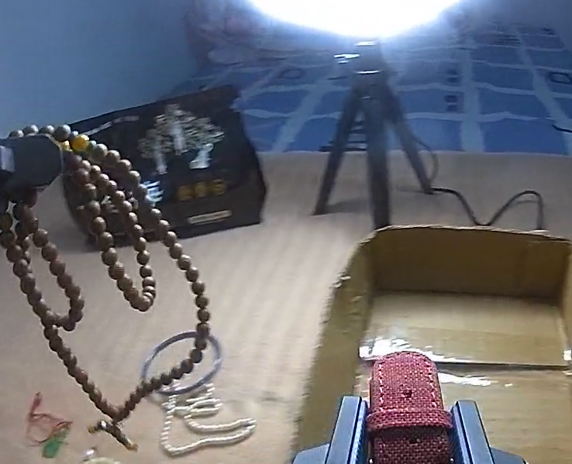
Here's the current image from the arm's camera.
<question>Estimate the camera's range to the green pendant at (x=49, y=434).</question>
<answer>34.8 cm</answer>
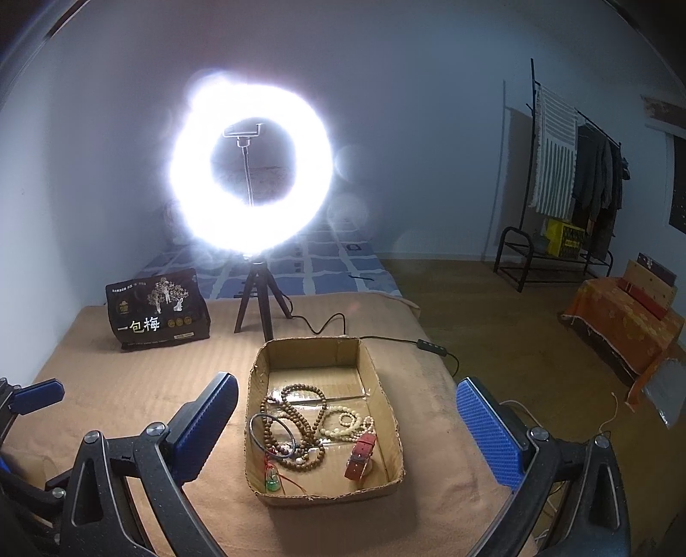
<question>Estimate the camera's range to the green pendant at (x=272, y=483).</question>
<answer>25.8 cm</answer>
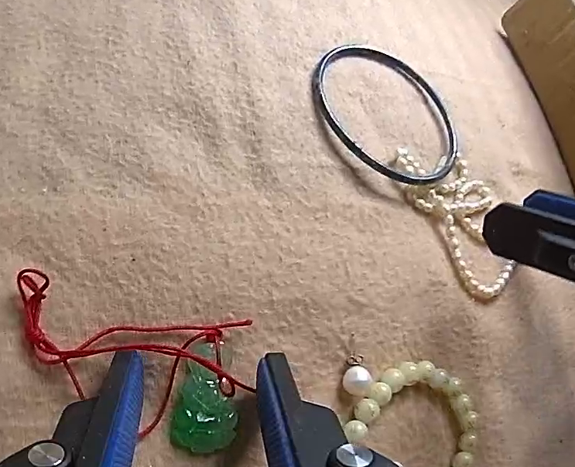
<question>Estimate the camera's range to the green pendant at (x=204, y=414).</question>
<answer>12.0 cm</answer>
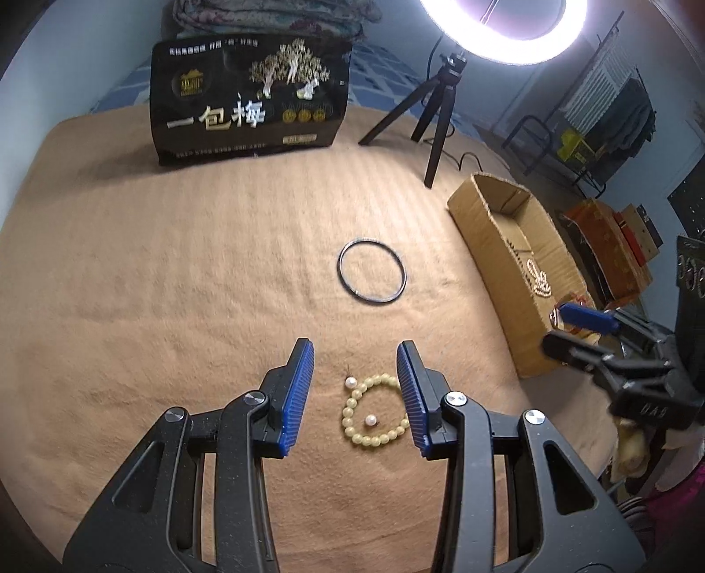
<question>Estimate the camera's range to the black printed bag at (x=249, y=96).</question>
<answer>23.5 cm</answer>
